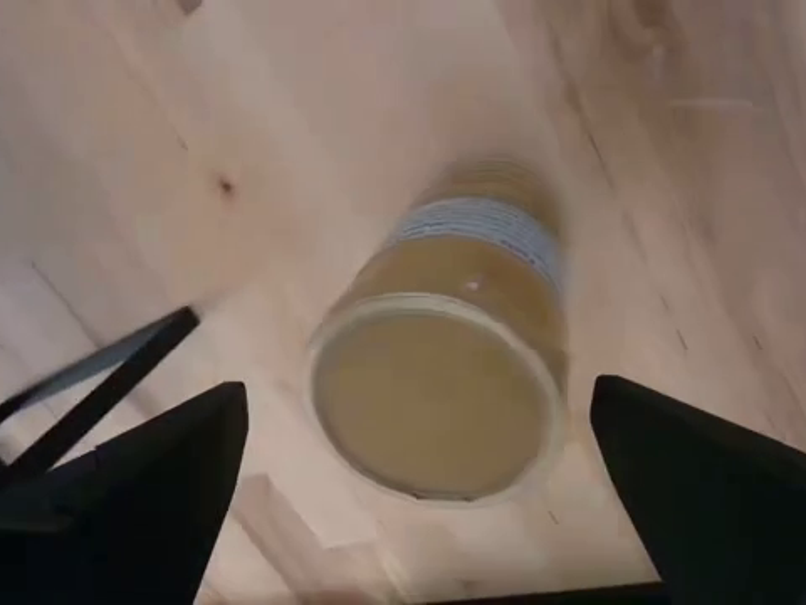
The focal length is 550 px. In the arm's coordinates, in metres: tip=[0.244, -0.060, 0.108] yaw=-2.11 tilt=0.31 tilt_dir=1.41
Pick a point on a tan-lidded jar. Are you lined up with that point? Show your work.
Tan-lidded jar: at (437, 358)
Where the gripper would land: (435, 389)
Offset right in the picture ≈ 0.000 m
Offset up in the picture ≈ 0.008 m
Picture right, in the arm's axes = (cos(yaw), sin(yaw)) = (cos(-2.11), sin(-2.11)) = (-0.513, -0.858)
Picture up, in the arm's axes = (-sin(yaw), cos(yaw)) = (0.858, -0.513)
Move = offset right × picture right + offset up × picture up = 0.000 × (-0.513, -0.858) + 0.008 × (0.858, -0.513) = (0.007, -0.004) m
Goal = tip + move = (0.244, -0.060) + (0.007, -0.004) = (0.251, -0.064) m
Distance to move = √(0.007² + (-0.004)²) = 0.008 m
Lined up (within 0.02 m)? 0.008 < 0.02, so yes
